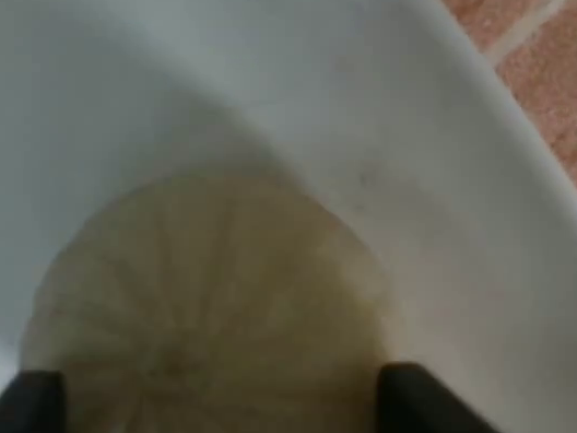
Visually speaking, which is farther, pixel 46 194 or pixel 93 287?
pixel 46 194

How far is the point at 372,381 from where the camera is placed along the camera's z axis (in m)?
0.125

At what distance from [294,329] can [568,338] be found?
42mm

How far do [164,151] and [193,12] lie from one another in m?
0.021

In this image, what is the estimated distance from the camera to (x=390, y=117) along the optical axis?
142 mm

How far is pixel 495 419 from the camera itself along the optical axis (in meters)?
0.150

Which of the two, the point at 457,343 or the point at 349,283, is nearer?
the point at 349,283

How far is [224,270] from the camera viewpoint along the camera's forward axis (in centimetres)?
12.5

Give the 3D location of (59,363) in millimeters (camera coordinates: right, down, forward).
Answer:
(-29, 19, 124)

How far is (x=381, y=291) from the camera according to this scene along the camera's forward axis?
0.457 ft

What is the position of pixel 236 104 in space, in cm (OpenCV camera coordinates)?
(-0.8, -1.7, 14.7)

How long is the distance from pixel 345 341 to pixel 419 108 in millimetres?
35

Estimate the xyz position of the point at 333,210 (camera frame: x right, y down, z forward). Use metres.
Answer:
(0.007, -0.001, 0.146)

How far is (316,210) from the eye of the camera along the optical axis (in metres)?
0.140

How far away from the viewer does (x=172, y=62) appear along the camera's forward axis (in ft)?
0.480

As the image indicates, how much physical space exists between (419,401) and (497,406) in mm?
48

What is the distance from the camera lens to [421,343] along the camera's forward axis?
6.00 inches

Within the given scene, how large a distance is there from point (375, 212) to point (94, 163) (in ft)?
0.141

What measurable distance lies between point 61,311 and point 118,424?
18 millimetres

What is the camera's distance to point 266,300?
0.409 feet

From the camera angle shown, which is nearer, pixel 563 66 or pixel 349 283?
pixel 349 283
